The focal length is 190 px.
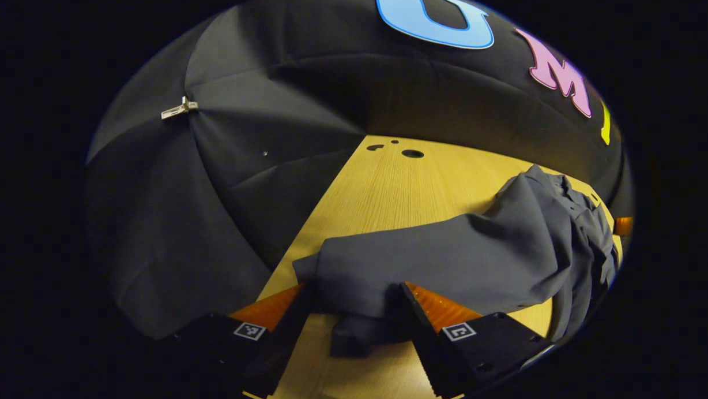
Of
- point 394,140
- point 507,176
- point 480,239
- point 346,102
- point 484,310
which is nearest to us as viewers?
point 484,310

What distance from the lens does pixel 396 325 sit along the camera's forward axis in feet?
0.35

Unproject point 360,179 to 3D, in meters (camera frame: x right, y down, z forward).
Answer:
(0.010, -0.039, 0.317)

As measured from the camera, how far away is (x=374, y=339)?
10.0 centimetres

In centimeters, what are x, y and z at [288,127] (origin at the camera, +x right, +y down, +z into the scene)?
(-15.5, -19.4, 39.1)

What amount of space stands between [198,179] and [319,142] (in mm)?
309

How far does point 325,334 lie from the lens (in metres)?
0.11

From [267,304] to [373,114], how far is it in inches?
19.76

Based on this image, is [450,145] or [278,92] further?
[450,145]

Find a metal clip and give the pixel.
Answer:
(179, 108)

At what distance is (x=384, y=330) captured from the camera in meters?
0.11

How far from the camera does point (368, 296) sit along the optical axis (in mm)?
130

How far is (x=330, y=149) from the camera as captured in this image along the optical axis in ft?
1.54

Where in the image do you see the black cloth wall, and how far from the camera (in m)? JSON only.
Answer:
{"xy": [229, 167], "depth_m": 0.346}

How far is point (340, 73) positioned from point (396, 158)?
10.79 inches

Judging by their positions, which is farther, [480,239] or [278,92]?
[278,92]

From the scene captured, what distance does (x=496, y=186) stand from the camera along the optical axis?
0.29 metres

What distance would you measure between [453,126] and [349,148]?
304 millimetres

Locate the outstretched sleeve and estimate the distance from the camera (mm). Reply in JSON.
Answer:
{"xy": [391, 260], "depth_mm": 157}

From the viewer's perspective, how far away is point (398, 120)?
461mm
